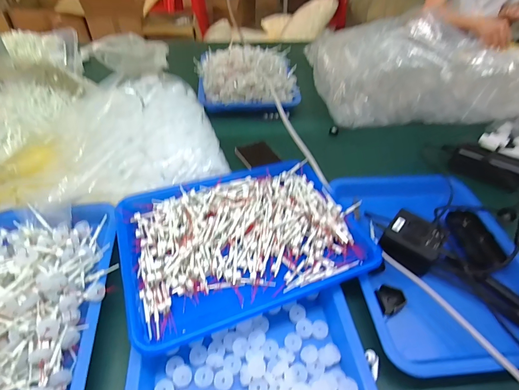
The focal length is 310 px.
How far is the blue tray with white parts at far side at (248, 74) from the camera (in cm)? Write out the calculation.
Edge pixels: (199, 82), (295, 76)
Physical size ≈ 26.5 cm
Size in the image = sqrt((295 - 199)^2 + (82 - 76)^2) = 96 px
Depth = focal length * physical size / size in the image = 310 * 26.5 / 96 = 85.6 cm
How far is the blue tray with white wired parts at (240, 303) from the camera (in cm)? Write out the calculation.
Edge pixels: (126, 331), (369, 235)
Physical size ≈ 38.7 cm
Size in the image = sqrt((369 - 126)^2 + (331 - 235)^2) = 261 px
Depth = focal length * physical size / size in the image = 310 * 38.7 / 261 = 46.0 cm
